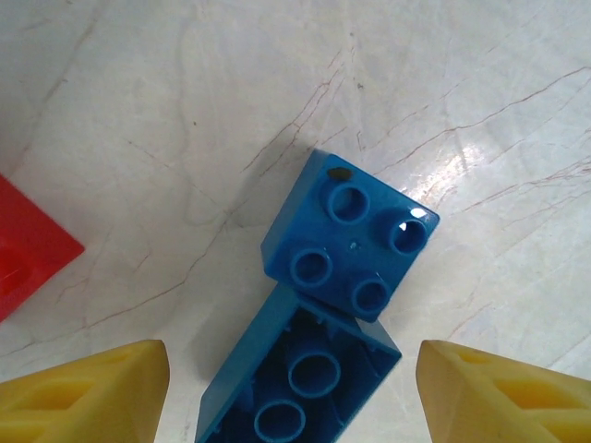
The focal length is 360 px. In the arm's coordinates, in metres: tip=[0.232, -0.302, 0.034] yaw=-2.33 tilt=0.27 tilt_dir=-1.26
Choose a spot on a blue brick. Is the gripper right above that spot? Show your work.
Blue brick: at (307, 364)
Spot straight below the gripper: (293, 359)
Error right in the picture ≈ 0.002 m
Error up in the picture ≈ 0.002 m
Picture right, in the arm's axes = (cos(yaw), sin(yaw)) = (cos(-2.33), sin(-2.33)) = (-0.688, -0.725)
Picture up, in the arm's axes = (-sin(yaw), cos(yaw)) = (0.725, -0.688)
Move = error right · picture right + error up · picture up = 0.002 · (-0.688, -0.725) + 0.002 · (0.725, -0.688) = (0.000, -0.003) m
Goal = tip + move = (0.232, -0.302) + (0.000, -0.003) = (0.232, -0.305) m
Length of the move = √(0.000² + (-0.003)²) = 0.003 m
Lined up (within 0.02 m)? 0.003 < 0.02, so yes
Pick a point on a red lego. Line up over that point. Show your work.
Red lego: at (38, 248)
Spot straight below the gripper: (293, 359)
Error right in the picture ≈ -0.057 m
Error up in the picture ≈ 0.031 m
Picture right, in the arm's axes = (cos(yaw), sin(yaw)) = (cos(-2.33), sin(-2.33)) = (-0.688, -0.725)
Picture up, in the arm's axes = (-sin(yaw), cos(yaw)) = (0.725, -0.688)
Move = error right · picture right + error up · picture up = -0.057 · (-0.688, -0.725) + 0.031 · (0.725, -0.688) = (0.062, 0.020) m
Goal = tip + move = (0.232, -0.302) + (0.062, 0.020) = (0.294, -0.282) m
Length of the move = √(0.062² + 0.020²) = 0.065 m
Lined up before the move (within 0.02 m)? 0.065 ≥ 0.02, so no
